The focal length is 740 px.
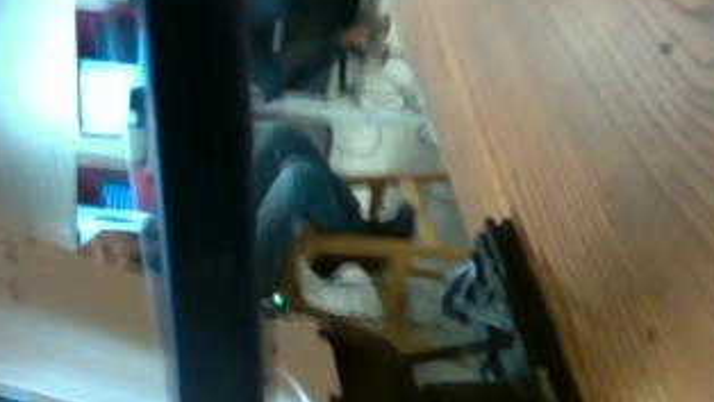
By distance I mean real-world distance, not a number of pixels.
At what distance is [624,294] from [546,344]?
71 mm

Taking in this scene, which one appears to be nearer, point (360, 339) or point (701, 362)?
point (701, 362)

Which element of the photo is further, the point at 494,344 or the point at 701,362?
the point at 494,344

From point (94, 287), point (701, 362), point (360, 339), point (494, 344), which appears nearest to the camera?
point (94, 287)

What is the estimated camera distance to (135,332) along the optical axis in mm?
296

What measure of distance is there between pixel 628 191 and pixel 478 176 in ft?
0.63

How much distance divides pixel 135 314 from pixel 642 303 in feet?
0.81

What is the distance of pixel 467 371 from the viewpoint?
17.84 inches

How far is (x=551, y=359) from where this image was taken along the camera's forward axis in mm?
434

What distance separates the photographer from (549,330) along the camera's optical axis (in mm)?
451

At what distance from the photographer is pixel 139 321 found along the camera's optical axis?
0.30 metres

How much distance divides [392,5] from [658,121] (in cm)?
50.6

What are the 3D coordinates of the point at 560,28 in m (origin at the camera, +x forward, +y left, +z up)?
(0.479, -0.131, 0.111)

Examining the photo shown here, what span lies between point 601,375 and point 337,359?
0.15 meters

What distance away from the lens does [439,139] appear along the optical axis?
66.4 centimetres

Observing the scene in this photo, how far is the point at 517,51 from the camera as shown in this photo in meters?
0.54

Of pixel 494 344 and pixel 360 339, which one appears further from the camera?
pixel 494 344

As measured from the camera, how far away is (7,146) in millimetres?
3659

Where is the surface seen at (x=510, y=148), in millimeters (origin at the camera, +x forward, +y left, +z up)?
(531, -111, 37)

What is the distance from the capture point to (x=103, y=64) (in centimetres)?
330.1

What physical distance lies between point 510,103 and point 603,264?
168 mm

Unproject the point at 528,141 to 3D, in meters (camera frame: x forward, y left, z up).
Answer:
(0.505, -0.118, 0.040)

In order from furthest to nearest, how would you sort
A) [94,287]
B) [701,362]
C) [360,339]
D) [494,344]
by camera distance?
[494,344]
[360,339]
[701,362]
[94,287]
